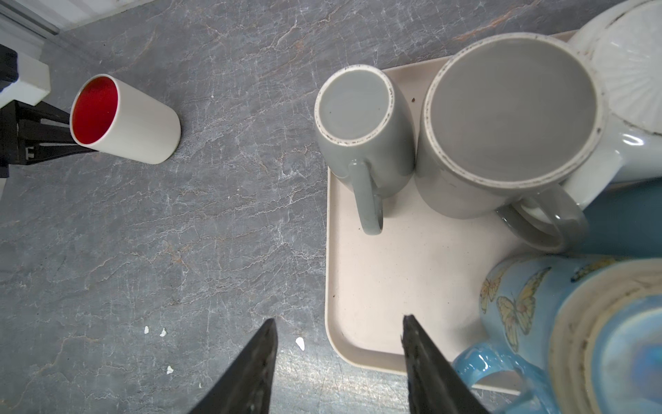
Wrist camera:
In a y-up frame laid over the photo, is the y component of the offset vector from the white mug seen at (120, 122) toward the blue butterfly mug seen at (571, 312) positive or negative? Negative.
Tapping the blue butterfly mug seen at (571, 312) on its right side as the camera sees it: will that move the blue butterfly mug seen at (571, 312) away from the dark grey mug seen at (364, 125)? No.
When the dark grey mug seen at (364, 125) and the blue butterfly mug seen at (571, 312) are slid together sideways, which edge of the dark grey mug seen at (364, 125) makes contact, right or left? Right.
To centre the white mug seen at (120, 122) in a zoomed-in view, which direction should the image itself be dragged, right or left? Right.
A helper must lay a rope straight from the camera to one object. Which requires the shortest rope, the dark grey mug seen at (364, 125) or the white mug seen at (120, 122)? The dark grey mug.
